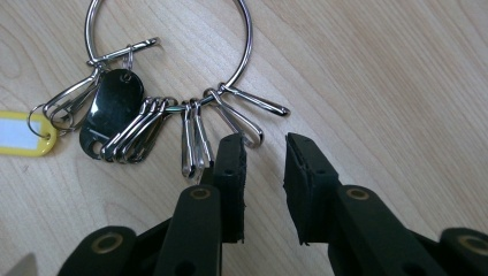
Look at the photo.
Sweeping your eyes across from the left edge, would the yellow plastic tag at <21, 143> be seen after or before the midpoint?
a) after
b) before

b)

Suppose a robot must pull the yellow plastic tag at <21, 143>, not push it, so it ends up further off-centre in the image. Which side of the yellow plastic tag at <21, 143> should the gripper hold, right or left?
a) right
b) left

b)

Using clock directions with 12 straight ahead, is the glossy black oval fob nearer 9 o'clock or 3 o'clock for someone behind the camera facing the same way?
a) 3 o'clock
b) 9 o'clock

b)

